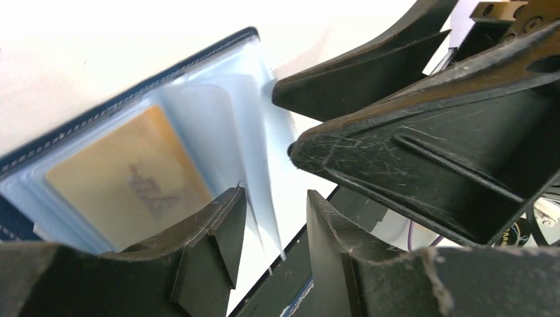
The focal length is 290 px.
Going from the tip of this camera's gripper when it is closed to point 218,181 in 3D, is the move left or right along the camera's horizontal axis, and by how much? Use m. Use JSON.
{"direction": "left", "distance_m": 0.035}

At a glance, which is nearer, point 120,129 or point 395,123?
point 395,123

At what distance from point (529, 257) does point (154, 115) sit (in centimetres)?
14.5

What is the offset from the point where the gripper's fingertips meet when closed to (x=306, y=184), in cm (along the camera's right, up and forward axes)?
(2.6, -0.5, 11.7)

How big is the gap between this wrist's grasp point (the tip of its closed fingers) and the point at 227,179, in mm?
43

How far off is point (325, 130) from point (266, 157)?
0.379ft

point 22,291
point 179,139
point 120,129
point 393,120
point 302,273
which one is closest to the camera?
point 22,291

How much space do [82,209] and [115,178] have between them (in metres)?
0.018

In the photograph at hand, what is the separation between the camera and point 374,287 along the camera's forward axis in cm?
4.4

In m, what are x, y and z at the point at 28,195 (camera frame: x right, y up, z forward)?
(-0.099, -0.013, 0.110)

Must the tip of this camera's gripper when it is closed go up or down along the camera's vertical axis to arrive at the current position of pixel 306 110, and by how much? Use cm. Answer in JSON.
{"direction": "up", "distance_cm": 4.6}

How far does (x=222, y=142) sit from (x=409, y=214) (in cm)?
11.1

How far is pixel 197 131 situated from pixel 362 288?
0.132 metres

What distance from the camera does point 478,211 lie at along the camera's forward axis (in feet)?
0.359

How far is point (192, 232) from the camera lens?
86mm

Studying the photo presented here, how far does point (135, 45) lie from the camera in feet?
0.430

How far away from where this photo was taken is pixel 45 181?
112 mm

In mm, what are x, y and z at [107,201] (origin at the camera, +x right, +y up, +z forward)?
(-81, -18, 130)

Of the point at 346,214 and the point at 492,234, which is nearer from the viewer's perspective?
the point at 492,234

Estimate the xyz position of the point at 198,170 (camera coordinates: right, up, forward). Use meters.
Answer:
(-0.049, -0.005, 0.164)

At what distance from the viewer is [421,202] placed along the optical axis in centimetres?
11.0

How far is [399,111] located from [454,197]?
44 millimetres

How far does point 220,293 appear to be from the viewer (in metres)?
0.095

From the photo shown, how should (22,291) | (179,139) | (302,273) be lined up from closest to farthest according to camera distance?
(22,291)
(179,139)
(302,273)

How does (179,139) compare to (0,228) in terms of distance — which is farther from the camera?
(179,139)

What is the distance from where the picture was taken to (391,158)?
0.332ft

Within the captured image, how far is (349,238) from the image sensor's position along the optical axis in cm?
8.2
